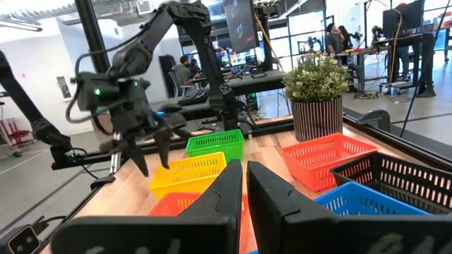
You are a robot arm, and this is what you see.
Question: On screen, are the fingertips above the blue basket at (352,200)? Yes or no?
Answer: Yes

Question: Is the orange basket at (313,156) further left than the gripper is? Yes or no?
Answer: No

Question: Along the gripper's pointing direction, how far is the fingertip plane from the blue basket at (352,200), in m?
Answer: About 0.171 m

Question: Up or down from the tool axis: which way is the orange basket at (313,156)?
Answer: Down

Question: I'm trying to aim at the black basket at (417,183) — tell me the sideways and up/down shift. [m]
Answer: 0.283 m right, 0.147 m down

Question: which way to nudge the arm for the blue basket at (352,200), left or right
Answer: Right

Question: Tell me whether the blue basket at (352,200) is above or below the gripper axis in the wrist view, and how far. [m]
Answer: 0.151 m down

